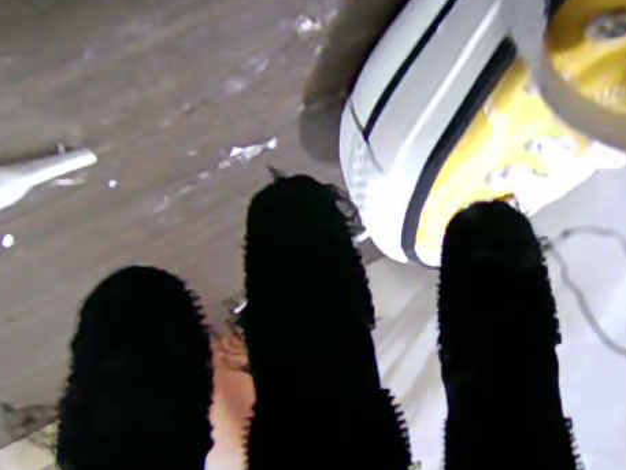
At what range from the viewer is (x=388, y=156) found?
7.06 inches

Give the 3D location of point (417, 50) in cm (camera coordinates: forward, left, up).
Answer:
(16.3, -2.3, 4.0)

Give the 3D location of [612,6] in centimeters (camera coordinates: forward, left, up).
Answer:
(10.6, -4.4, 3.4)

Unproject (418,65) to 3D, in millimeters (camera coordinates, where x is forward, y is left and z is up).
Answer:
(162, -23, 36)

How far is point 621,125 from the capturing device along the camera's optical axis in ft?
0.40

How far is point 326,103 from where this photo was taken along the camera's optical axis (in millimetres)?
207

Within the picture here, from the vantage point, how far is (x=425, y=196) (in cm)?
18.1

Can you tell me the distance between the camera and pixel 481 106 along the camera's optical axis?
0.15 meters

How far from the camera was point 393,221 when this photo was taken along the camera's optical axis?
19.5 centimetres

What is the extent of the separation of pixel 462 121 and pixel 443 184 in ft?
0.08

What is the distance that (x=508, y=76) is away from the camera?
5.32 inches

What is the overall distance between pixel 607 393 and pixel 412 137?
16.46 inches

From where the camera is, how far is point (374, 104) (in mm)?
183

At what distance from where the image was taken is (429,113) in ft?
0.53
